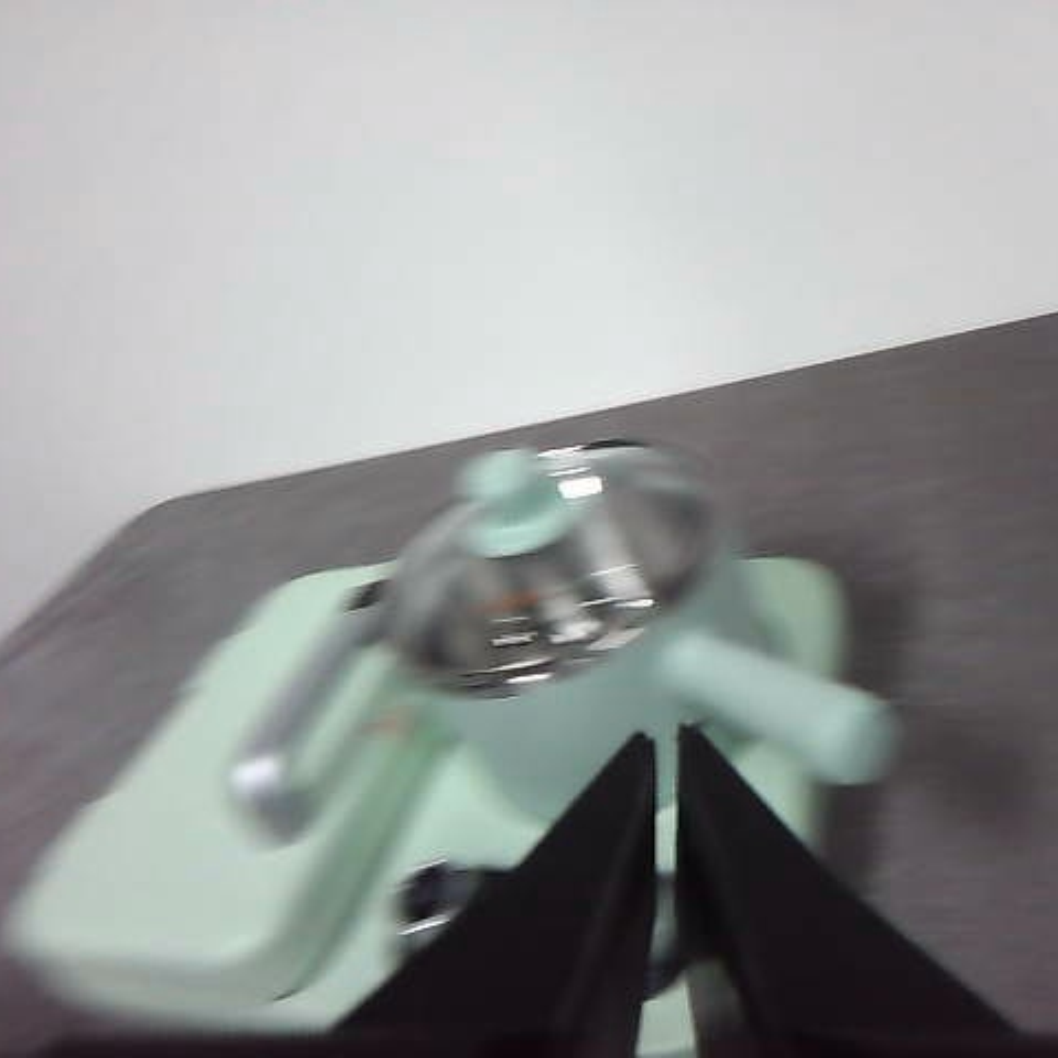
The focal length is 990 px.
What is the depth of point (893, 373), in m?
0.73
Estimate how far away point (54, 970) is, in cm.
42.9
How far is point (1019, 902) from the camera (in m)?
0.38
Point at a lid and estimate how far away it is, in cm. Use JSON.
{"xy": [563, 549], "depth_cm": 40.9}
